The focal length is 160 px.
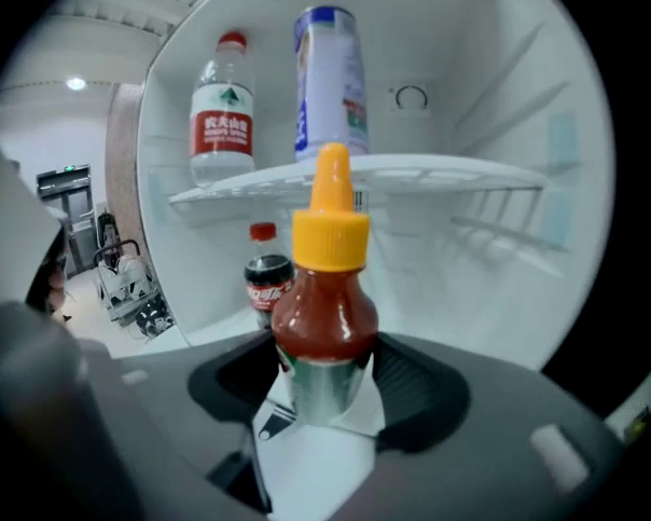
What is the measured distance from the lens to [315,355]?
66 mm

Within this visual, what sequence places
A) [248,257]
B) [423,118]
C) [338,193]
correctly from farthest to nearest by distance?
1. [248,257]
2. [423,118]
3. [338,193]

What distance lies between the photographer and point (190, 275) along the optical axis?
227 mm

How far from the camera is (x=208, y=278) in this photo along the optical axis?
259 mm

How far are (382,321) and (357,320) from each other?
190 millimetres

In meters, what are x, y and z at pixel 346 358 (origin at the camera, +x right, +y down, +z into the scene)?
(0.010, 0.044, 0.067)

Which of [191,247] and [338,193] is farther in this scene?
[191,247]

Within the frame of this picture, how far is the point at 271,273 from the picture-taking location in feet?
0.624

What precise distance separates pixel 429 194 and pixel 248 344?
212 millimetres

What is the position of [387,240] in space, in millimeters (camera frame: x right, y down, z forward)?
(78, -26, 197)

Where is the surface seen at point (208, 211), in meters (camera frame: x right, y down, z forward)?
(-0.206, -0.085, 0.244)

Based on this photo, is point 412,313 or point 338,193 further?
point 412,313

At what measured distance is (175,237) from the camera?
7.76 inches

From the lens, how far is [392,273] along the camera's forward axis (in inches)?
8.17

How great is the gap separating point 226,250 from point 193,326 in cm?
15.3

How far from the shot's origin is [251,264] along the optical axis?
0.195m

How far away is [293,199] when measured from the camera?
0.773 feet

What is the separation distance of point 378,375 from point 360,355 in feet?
0.068

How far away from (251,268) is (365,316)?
0.540 feet

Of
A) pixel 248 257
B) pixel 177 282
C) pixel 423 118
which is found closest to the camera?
pixel 423 118

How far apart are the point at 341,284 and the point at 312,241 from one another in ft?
0.067

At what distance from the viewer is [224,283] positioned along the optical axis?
289 mm

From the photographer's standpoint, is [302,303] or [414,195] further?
[414,195]
